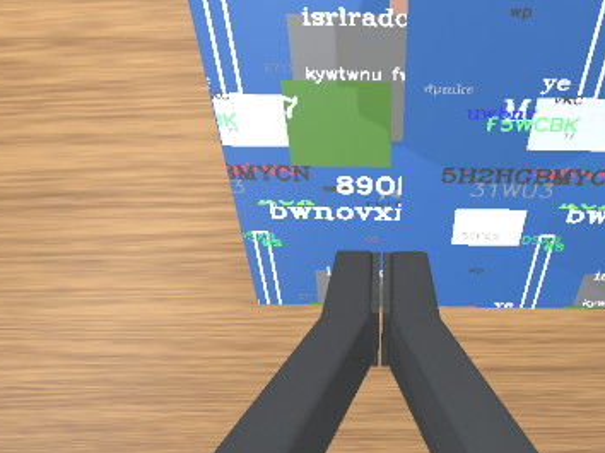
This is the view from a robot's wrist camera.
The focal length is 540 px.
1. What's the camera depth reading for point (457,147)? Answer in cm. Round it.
18
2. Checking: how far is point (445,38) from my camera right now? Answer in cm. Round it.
15
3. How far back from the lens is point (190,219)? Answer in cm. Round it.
24
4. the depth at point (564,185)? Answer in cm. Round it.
19
